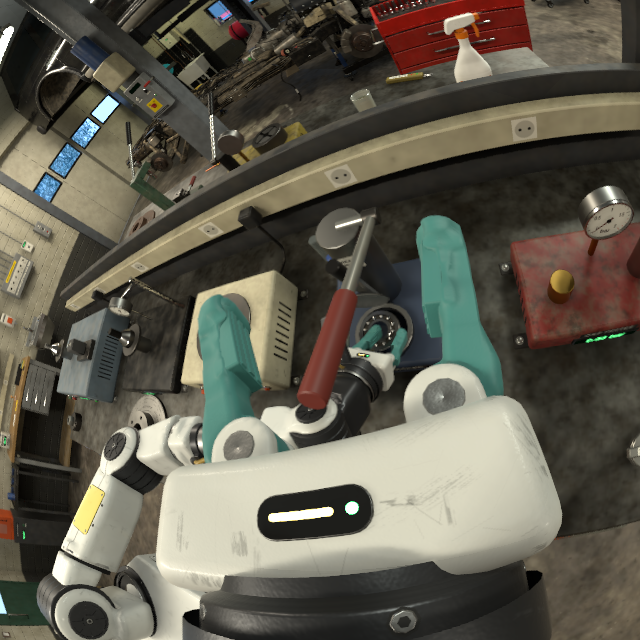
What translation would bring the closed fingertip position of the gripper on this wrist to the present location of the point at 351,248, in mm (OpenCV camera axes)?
(40, -78, 293)

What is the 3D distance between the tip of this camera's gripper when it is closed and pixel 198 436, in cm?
35.0

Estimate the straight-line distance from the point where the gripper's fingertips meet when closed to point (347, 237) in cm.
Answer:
30.1

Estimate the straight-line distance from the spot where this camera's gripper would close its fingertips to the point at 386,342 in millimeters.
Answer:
409

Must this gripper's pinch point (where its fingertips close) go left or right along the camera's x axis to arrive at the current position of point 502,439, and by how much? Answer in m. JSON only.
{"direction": "right", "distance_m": 0.025}

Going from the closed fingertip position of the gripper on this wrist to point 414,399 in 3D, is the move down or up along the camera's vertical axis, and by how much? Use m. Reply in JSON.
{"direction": "down", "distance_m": 0.034}

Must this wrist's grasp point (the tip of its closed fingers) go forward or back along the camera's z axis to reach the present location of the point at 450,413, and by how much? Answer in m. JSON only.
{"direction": "back", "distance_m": 0.075}

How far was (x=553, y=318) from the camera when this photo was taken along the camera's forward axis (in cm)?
39.1

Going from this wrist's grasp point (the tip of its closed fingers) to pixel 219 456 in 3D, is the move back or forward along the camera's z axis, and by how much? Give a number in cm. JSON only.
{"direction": "back", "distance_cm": 4.9}

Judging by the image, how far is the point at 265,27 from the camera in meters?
3.451

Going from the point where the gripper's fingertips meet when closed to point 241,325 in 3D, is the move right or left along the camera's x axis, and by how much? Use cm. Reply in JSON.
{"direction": "left", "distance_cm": 3.2}

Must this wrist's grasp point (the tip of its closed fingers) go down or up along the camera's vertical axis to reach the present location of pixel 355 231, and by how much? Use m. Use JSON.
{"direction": "up", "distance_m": 0.098}

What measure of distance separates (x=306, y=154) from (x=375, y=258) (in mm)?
296

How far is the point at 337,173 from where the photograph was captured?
0.581 m

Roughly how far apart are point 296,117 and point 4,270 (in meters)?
4.105

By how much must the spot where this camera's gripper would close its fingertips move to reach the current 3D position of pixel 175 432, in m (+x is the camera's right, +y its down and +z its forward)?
(-0.198, 0.169, 0.262)

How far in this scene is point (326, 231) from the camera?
43.0 cm

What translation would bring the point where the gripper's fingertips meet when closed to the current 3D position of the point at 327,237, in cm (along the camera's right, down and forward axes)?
(0.8, -9.5, 30.2)

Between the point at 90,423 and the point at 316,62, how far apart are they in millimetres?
4716

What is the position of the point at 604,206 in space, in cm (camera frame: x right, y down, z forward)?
(35.2, -14.0, 26.6)
